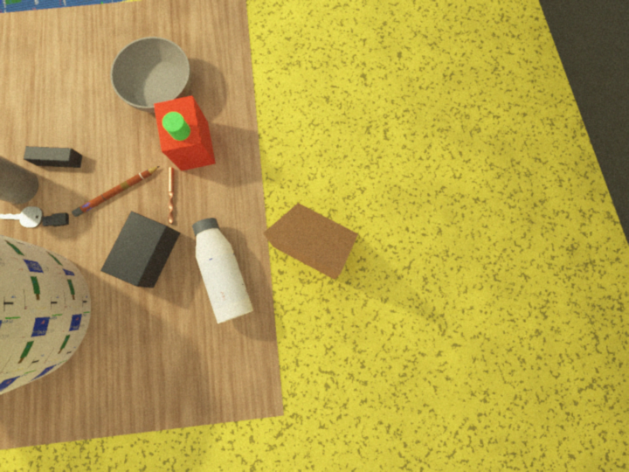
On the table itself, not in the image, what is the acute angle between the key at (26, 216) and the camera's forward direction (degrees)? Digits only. 90
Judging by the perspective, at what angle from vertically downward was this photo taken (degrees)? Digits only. 10
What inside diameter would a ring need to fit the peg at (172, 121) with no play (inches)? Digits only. 1
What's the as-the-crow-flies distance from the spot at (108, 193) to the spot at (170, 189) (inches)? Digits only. 3
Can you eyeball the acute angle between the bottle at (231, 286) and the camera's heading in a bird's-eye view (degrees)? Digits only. 22
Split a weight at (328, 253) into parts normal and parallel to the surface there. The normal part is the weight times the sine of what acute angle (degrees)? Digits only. 34
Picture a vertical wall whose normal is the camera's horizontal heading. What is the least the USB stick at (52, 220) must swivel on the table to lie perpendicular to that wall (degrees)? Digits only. 81
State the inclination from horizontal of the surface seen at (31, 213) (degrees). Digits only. 1
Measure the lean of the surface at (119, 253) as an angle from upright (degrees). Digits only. 90
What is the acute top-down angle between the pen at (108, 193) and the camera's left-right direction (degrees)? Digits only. 32
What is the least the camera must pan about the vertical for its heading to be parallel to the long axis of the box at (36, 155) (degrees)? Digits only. 89
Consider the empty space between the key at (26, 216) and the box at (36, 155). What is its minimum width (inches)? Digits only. 2
